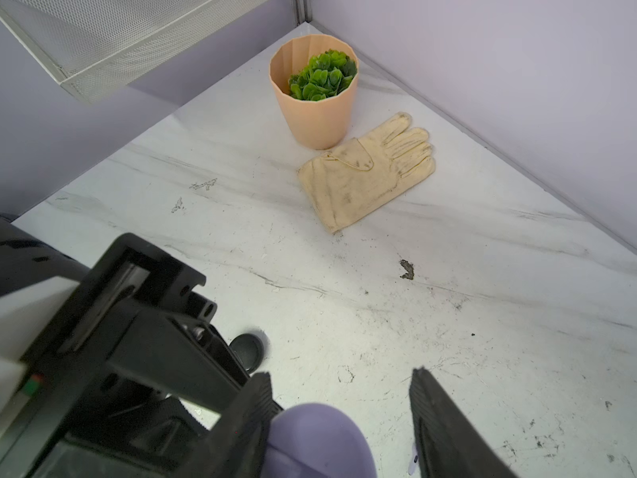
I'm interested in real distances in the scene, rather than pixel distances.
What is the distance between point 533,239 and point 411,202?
203mm

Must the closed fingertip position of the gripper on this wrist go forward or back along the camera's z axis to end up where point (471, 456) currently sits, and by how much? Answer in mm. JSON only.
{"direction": "back", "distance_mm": 38}

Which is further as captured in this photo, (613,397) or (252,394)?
(613,397)

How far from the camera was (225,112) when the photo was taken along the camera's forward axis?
543 millimetres

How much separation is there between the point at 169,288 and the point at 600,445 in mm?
516

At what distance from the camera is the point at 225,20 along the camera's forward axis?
0.412 metres

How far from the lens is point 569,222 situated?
0.413 metres

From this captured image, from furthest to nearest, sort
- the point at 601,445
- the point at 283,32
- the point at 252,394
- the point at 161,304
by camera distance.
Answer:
the point at 283,32, the point at 601,445, the point at 161,304, the point at 252,394

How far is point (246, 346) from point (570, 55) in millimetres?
568

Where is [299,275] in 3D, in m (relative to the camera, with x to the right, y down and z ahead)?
(-0.027, 0.052, 0.420)

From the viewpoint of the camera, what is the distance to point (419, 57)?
1.622 ft

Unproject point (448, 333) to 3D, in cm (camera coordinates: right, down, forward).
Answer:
(18.8, 12.7, 37.6)

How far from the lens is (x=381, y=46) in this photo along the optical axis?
54.5 centimetres

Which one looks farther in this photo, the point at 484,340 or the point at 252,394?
the point at 484,340

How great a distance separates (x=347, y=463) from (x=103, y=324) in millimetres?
99

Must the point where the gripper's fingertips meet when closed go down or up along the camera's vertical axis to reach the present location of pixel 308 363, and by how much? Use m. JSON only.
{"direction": "down", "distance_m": 0.113}

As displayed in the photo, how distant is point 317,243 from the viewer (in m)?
0.436

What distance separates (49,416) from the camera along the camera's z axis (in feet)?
0.315

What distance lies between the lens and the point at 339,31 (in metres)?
0.610

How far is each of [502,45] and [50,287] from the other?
54.8cm

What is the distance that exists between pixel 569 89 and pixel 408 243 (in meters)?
0.303

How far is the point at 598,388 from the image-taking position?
0.337 m

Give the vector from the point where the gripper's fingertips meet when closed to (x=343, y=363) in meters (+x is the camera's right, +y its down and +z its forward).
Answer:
(0.029, 0.113, 0.279)

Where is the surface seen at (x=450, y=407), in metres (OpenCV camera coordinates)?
(0.036, 0.043, 0.072)

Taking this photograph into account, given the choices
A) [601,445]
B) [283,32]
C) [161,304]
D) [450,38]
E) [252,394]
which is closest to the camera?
[252,394]

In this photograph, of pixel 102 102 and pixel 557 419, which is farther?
pixel 102 102

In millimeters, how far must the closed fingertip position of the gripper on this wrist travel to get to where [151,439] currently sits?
87
